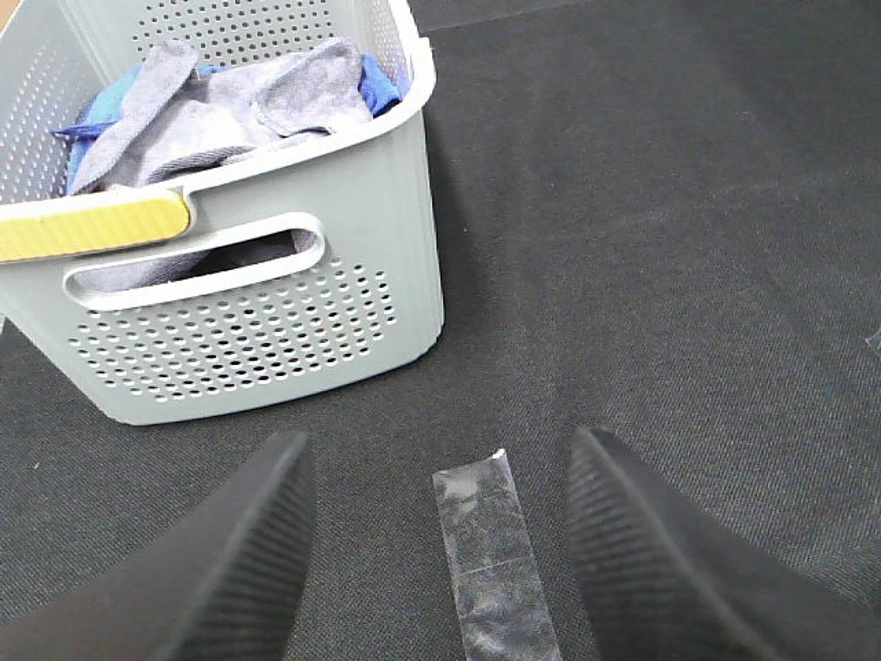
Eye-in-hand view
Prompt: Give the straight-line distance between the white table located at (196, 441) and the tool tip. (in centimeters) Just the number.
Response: Not in this picture.

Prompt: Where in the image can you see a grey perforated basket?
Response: (358, 316)

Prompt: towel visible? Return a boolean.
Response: True

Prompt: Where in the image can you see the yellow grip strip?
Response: (90, 226)

